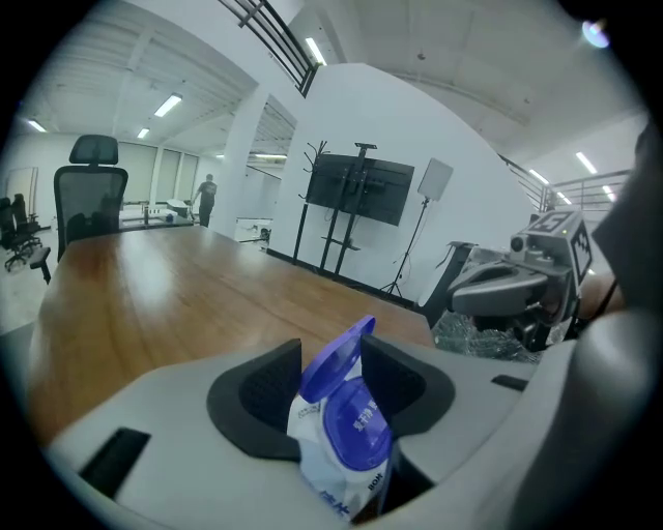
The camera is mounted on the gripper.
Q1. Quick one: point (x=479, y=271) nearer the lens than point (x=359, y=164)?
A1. Yes.

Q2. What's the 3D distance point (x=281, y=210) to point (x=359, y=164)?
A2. 141 cm.

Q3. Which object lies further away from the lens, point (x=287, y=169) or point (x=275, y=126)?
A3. Point (x=275, y=126).

